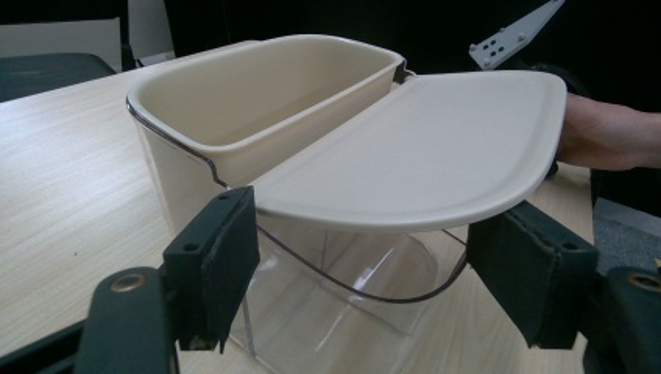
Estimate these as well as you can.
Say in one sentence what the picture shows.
The picture shows a gripper's dark jaws around the flat cream lid of a clear and cream plastic container on a wooden-looking table, with a hand at the right.
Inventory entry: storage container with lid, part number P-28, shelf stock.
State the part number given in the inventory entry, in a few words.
Part number P-28
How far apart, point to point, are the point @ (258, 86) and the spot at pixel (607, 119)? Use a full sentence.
A straight line from the point @ (258, 86) to the spot at pixel (607, 119) would be 29.4 cm long.
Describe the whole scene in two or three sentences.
A clear plastic container with a cream inner tub and a flat cream lid sits on a light wood-grain table. A person's hand is at the right side of the lid, and two dark gripper jaws reach in from the bottom of the view. The background is mostly dark, with part of a chair visible at the upper left.
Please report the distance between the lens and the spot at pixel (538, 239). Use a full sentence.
Looking through the camera, the spot at pixel (538, 239) is about 7.2 cm away.
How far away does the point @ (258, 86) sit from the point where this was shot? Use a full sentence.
Along the camera's viewing axis, the point @ (258, 86) is 20.8 cm out.
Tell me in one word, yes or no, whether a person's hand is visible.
Yes
